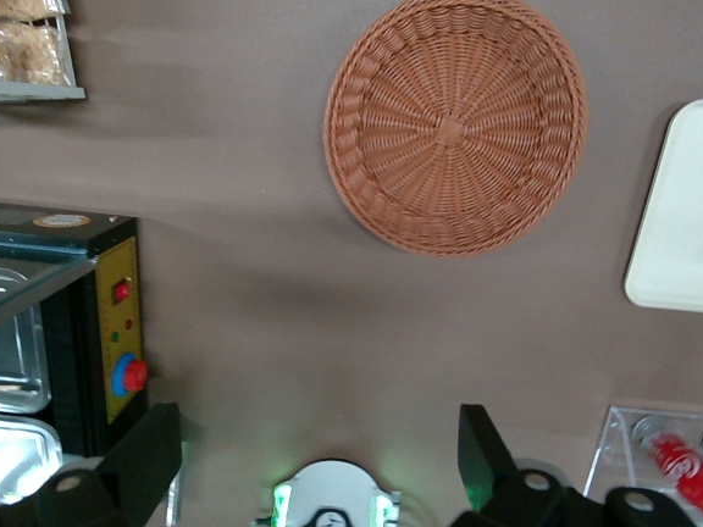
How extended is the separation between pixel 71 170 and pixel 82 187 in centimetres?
2.5

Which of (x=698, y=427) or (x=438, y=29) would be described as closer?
(x=438, y=29)

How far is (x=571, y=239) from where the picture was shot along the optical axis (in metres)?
0.615

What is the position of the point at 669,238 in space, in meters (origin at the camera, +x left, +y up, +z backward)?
(-0.413, 0.033, -0.605)

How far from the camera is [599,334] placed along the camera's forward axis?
2.154 ft

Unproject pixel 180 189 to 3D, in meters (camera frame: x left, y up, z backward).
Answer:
(0.225, 0.097, -0.622)

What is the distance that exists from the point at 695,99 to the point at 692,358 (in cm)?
35.4

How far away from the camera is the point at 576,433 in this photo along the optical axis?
711 mm

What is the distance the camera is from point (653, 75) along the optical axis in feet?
1.793

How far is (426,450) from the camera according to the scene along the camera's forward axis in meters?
0.735

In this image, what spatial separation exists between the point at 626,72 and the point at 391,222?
32.8cm

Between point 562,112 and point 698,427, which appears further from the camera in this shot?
point 698,427

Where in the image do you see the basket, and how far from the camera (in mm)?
[457, 121], 561 mm

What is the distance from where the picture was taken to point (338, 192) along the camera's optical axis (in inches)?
22.06

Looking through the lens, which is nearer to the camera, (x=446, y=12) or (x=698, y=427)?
(x=446, y=12)

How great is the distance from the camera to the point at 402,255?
2.084 ft

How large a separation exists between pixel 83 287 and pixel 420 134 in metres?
0.428

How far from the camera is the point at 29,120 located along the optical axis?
0.604 metres
